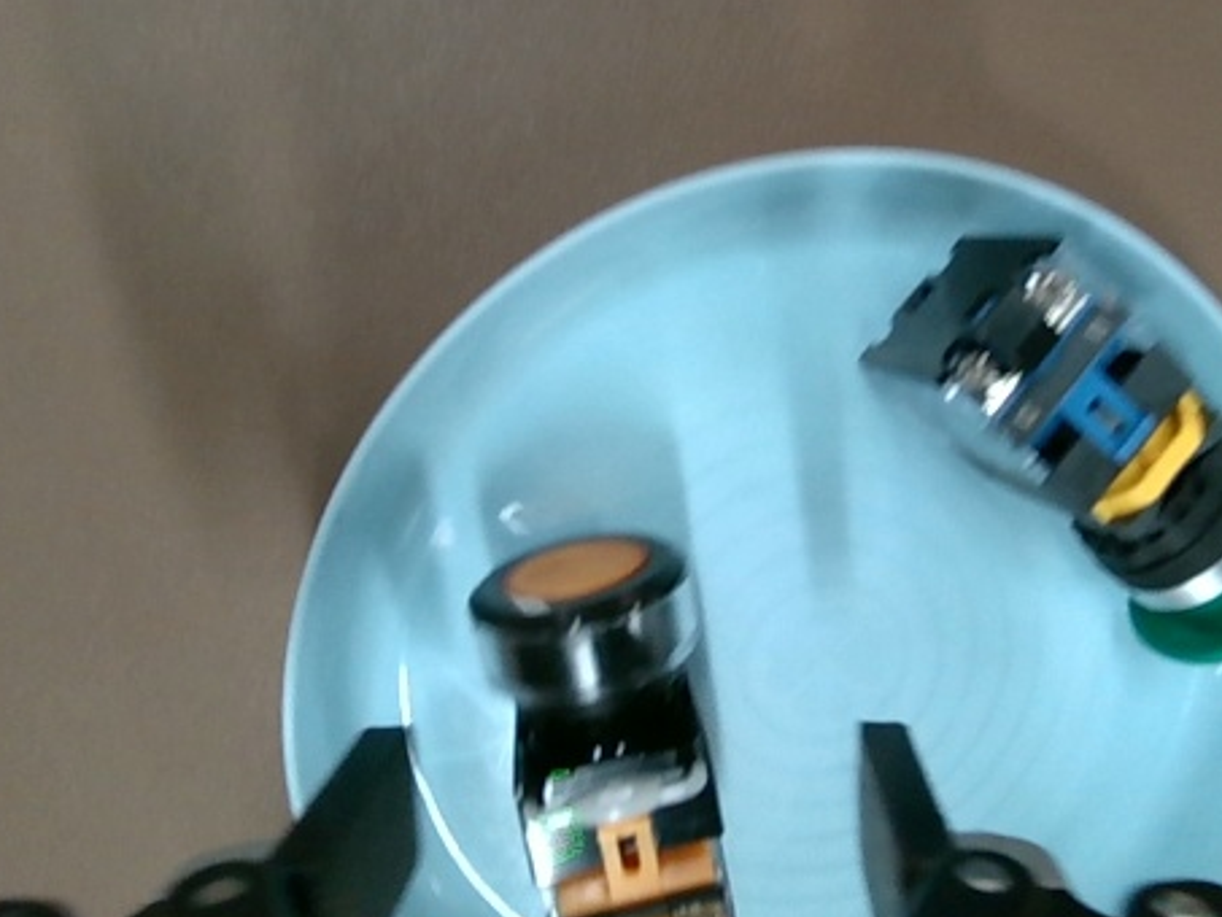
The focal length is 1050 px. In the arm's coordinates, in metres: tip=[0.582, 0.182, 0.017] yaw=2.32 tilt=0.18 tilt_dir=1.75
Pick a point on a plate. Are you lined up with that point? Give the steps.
Plate: pixel (656, 376)
Spot straight below the gripper: (638, 768)
Gap right in the picture ≈ 0.008 m
Gap up in the picture ≈ 0.058 m
Picture right, in the arm's axes = (cos(yaw), sin(yaw)) = (cos(2.32), sin(2.32)) = (-0.681, 0.732)
Picture up, in the arm's axes = (-sin(yaw), cos(yaw)) = (-0.732, -0.681)
Move = gap right · picture right + gap up · picture up = 0.008 · (-0.681, 0.732) + 0.058 · (-0.732, -0.681) = (-0.048, -0.034) m
New position = tip + move = (0.582, 0.182) + (-0.048, -0.034) = (0.534, 0.148) m
Distance to move = √((-0.048)² + (-0.034)²) = 0.059 m
Lined up (within 0.02 m)? 0.059 ≥ 0.02, so no
